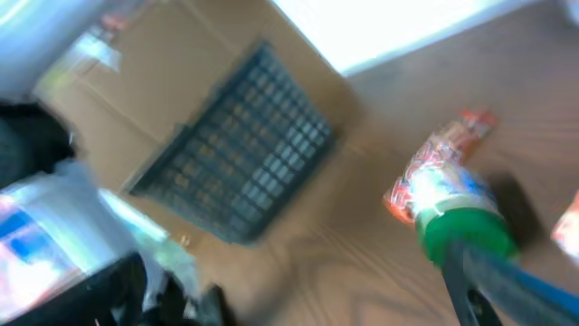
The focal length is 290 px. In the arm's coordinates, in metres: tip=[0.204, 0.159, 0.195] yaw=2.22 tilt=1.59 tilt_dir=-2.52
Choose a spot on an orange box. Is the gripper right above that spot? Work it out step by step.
Orange box: pixel (568, 222)
Where the gripper would land: below the picture
Error right in the picture: about 0.104 m
Error up in the picture: about 0.094 m
Picture right, in the arm's axes = (cos(yaw), sin(yaw)) = (cos(2.22), sin(2.22)) = (-0.605, 0.797)
Picture up, in the arm's axes = (-sin(yaw), cos(yaw)) = (-0.797, -0.605)
Move = error right * picture right + error up * picture up = 0.104 * (-0.605, 0.797) + 0.094 * (-0.797, -0.605) = (-0.138, 0.026) m
New position = tip + move = (0.204, 0.159) + (-0.138, 0.026) = (0.066, 0.185) m
Length of the move = sqrt((-0.138)^2 + 0.026^2) = 0.140 m
Lined up (within 0.02 m)? 0.140 >= 0.02, so no
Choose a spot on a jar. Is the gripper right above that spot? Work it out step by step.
Jar: pixel (457, 213)
Where the gripper would land: below the picture
Error right in the picture: about 0.056 m
Error up in the picture: about 0.126 m
Picture right, in the arm's axes = (cos(yaw), sin(yaw)) = (cos(2.22), sin(2.22)) = (-0.605, 0.797)
Picture up, in the arm's axes = (-sin(yaw), cos(yaw)) = (-0.797, -0.605)
Move = error right * picture right + error up * picture up = 0.056 * (-0.605, 0.797) + 0.126 * (-0.797, -0.605) = (-0.134, -0.032) m
New position = tip + move = (0.204, 0.159) + (-0.134, -0.032) = (0.070, 0.127) m
Length of the move = sqrt((-0.134)^2 + (-0.032)^2) = 0.138 m
Lined up (within 0.02 m)? 0.138 >= 0.02, so no
